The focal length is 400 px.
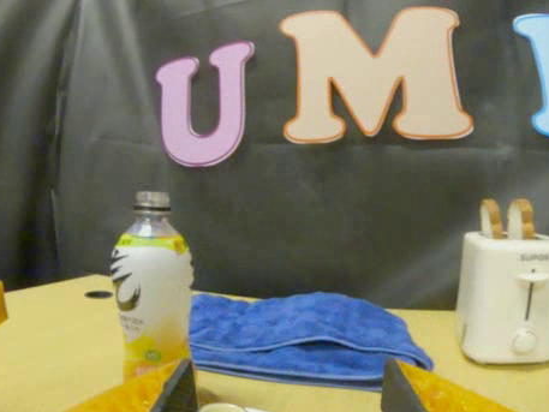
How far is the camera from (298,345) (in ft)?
1.34

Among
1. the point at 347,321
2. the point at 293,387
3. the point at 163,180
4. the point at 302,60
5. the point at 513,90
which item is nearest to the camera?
the point at 293,387

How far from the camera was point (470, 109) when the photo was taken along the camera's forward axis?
0.64 m

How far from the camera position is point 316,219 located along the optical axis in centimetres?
77.2

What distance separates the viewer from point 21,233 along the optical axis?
36.77 inches

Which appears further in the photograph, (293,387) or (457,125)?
(457,125)

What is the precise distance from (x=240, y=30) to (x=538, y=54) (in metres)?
0.67

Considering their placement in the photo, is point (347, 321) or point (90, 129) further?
point (90, 129)

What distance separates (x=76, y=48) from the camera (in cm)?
106.2

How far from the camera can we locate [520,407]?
264mm

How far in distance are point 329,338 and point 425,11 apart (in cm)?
72.8

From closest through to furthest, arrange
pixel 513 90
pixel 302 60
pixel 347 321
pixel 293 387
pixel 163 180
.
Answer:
1. pixel 293 387
2. pixel 347 321
3. pixel 513 90
4. pixel 302 60
5. pixel 163 180

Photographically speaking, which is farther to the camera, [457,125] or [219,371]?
[457,125]

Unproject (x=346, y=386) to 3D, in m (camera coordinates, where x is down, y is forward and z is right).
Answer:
(0.211, 0.353, 0.072)

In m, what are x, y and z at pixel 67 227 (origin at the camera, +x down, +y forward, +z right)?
(0.072, 1.052, -0.629)

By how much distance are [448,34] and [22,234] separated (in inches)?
47.71

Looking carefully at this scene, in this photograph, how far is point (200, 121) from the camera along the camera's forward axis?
2.884ft

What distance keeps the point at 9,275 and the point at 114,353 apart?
2.350 ft

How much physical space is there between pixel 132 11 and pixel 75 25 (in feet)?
0.80

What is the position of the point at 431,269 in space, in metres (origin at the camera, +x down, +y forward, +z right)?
(0.136, 0.673, 0.295)

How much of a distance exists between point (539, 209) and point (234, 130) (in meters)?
0.65

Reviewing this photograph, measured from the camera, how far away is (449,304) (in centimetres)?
65.4

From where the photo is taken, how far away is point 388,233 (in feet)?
2.33
